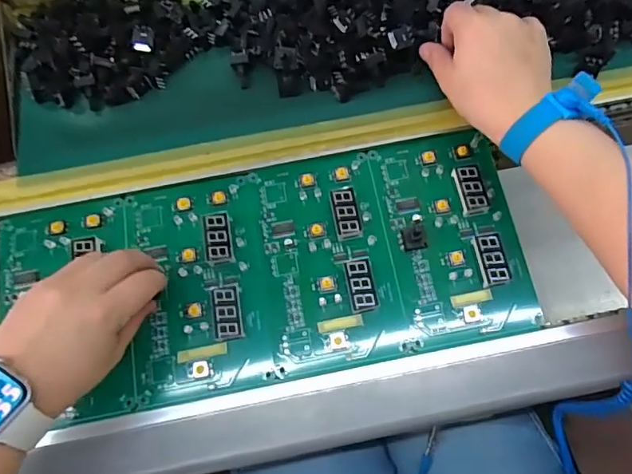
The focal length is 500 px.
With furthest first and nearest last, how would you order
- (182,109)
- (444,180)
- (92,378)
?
(182,109)
(444,180)
(92,378)

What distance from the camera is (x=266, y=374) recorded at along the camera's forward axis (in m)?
0.367

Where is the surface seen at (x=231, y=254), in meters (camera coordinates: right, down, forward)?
(-0.065, 0.014, 0.393)

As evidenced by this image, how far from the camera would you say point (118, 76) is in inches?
16.98

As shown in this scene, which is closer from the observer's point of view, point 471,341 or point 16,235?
point 471,341

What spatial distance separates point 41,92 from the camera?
428 mm

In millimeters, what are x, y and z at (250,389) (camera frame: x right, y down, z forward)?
(-47, 110, 363)

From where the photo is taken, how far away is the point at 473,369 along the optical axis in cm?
34.9

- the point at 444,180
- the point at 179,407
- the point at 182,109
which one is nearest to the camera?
the point at 179,407

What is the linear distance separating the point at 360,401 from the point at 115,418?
0.172m

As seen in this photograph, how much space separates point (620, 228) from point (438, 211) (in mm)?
130

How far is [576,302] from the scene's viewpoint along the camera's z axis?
1.559ft

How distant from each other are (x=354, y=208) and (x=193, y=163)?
0.136 meters

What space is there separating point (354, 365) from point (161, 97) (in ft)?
0.921

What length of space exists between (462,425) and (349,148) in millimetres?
286

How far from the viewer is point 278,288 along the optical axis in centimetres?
38.6

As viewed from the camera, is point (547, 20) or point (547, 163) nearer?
point (547, 163)

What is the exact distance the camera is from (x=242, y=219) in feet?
1.330

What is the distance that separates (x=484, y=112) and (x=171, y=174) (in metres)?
0.247

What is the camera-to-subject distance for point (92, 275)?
31.0 cm

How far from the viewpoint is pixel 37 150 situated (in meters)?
0.426

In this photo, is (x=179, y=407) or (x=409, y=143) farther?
(x=409, y=143)

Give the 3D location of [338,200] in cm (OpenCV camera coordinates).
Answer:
(1.8, -2.9, 39.3)
